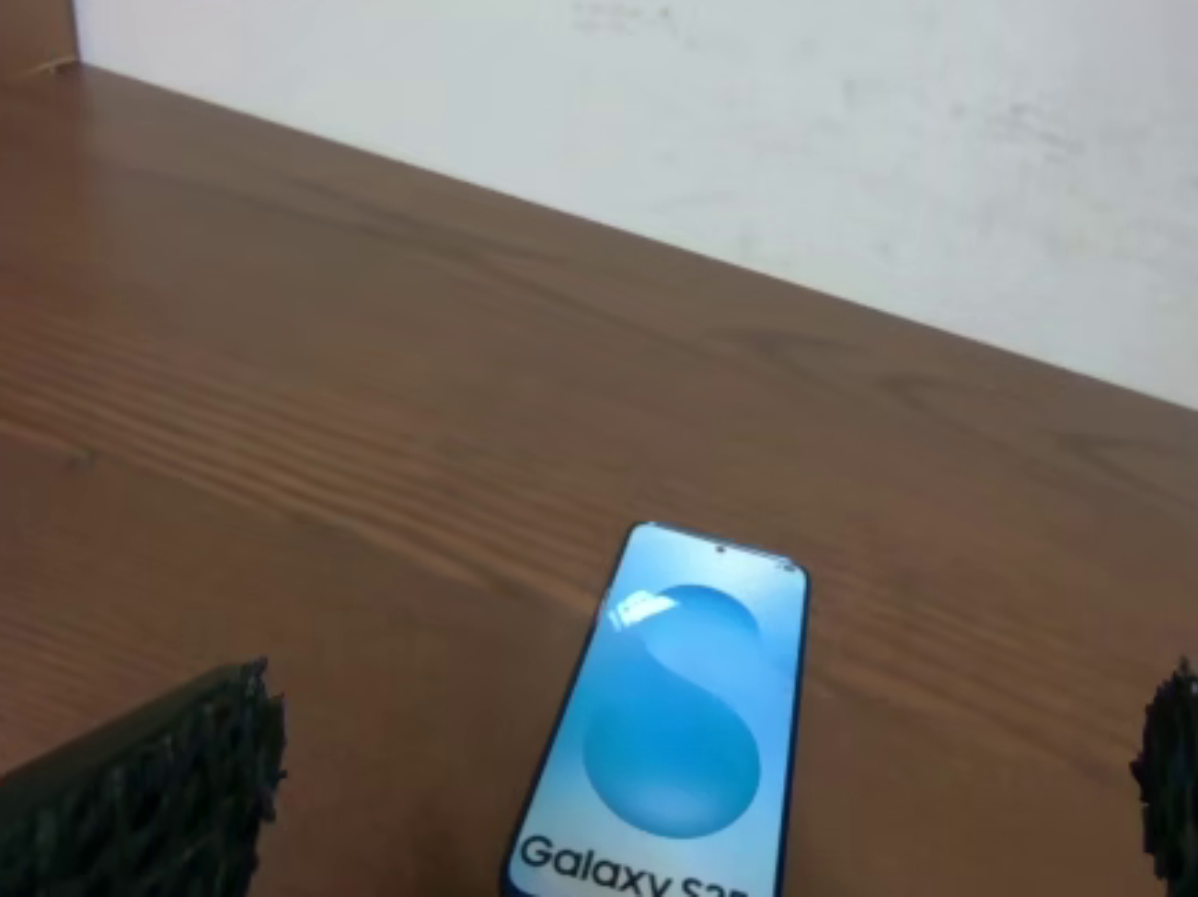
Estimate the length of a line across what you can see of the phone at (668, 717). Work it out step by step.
True size ≈ 7.6 cm
Edges: (560, 707), (794, 730)
Size in pixels = √((794 − 560)² + (730 − 707)²) = 235 px
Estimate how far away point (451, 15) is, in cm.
56.1
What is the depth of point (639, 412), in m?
0.441
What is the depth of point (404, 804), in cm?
24.9
